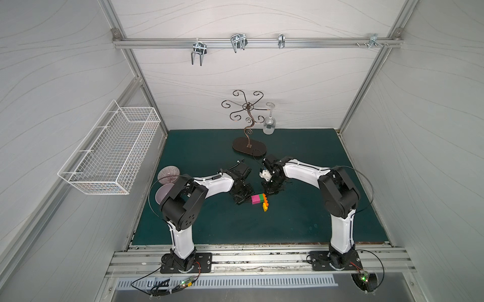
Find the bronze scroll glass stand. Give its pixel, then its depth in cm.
(245, 145), 112.9 cm
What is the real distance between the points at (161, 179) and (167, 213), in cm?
9.6
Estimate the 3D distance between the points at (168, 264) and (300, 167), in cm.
65.0
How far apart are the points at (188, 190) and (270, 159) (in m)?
0.389
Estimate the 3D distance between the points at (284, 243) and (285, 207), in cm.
16.1
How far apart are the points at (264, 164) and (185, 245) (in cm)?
43.7
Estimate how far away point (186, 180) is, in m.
0.524
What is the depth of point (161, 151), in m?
1.195
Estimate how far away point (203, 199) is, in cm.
50.6
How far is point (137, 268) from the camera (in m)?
0.739
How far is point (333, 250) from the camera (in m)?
0.672
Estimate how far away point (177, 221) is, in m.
0.485
